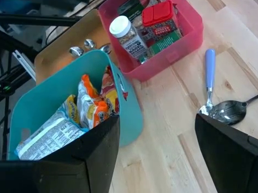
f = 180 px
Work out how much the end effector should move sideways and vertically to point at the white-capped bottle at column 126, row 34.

Left: 0.048 m, up: 0.042 m.

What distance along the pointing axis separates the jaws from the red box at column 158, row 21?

0.291 m.

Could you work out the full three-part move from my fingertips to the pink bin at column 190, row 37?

Right: 0.077 m, up: 0.038 m, forward: 0.267 m.

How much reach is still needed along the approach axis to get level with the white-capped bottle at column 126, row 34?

0.287 m.

